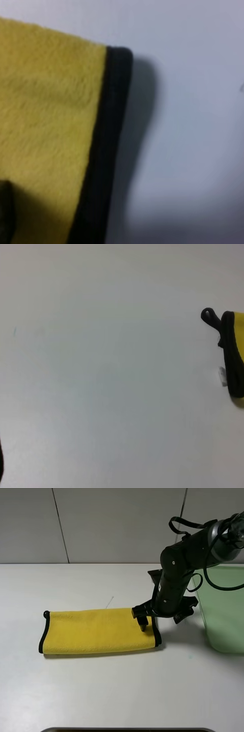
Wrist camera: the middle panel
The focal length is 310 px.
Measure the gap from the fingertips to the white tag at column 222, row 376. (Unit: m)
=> 0.300
